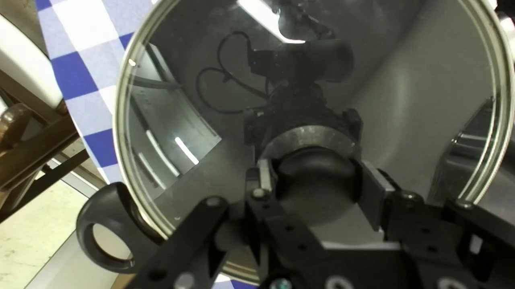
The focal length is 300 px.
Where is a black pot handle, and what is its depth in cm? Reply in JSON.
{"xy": [108, 210], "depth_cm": 23.4}
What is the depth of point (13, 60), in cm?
61.7
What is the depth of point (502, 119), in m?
0.176
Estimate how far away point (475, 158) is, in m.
0.190
